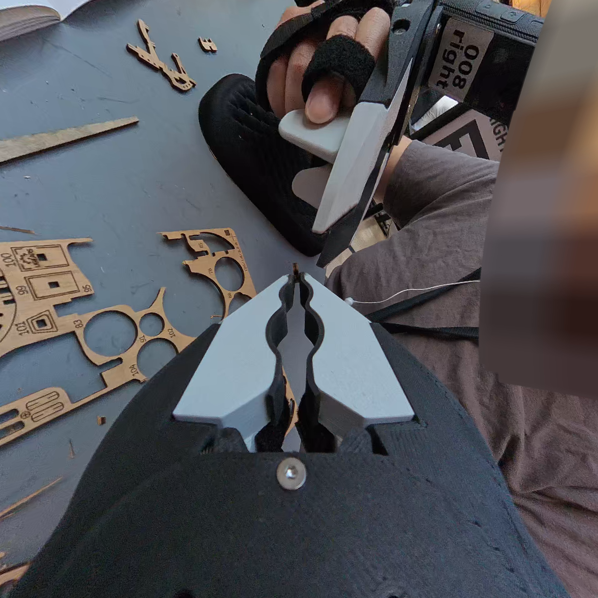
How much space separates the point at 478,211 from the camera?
0.32m

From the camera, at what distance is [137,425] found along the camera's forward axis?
0.06m

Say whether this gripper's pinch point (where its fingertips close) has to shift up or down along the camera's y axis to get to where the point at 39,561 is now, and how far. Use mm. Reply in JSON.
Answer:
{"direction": "down", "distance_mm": 59}

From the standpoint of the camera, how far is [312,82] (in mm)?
132

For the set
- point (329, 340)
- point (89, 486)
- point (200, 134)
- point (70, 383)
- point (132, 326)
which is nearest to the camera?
point (89, 486)

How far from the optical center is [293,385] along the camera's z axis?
0.740ft

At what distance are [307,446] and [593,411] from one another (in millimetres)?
234

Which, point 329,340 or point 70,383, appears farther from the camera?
point 70,383

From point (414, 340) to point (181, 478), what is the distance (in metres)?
0.27

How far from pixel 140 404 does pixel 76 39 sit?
0.679ft

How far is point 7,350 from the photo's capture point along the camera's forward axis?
0.10m

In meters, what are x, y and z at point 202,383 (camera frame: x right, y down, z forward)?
(-0.028, 0.025, 0.073)

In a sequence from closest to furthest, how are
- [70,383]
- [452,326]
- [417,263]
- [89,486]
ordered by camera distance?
1. [89,486]
2. [70,383]
3. [452,326]
4. [417,263]

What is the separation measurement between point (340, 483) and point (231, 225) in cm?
19.6

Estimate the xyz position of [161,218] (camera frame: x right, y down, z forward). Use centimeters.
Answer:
(-8.7, -5.1, 15.9)

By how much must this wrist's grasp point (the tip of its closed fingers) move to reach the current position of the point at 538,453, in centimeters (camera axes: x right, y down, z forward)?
(19.5, 14.1, 5.2)

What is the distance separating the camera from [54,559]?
0.142 ft

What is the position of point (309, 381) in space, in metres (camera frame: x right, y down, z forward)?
(0.003, 0.025, 0.075)

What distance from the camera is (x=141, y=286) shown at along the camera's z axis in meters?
0.14

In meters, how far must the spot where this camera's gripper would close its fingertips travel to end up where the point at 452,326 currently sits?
0.19

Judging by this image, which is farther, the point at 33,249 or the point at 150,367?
the point at 150,367

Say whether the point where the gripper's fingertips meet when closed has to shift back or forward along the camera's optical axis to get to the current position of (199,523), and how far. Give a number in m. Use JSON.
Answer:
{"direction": "back", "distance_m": 0.109}

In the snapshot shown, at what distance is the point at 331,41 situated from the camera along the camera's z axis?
0.13 metres

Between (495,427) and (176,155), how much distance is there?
332 millimetres

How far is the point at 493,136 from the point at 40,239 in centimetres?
77.8

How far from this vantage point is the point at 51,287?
109mm
